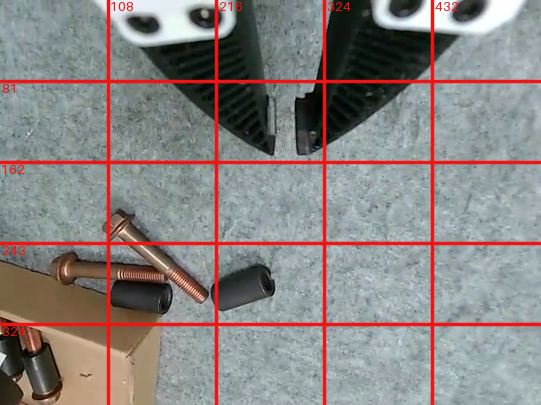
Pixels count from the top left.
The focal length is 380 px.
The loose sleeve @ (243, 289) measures two centimetres across.
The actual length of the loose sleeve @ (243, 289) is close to four centimetres.
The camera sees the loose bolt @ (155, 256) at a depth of twenty-three centimetres.
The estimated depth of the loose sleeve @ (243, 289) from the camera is twenty-two centimetres.
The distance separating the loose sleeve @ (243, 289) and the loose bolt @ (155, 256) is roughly five centimetres.
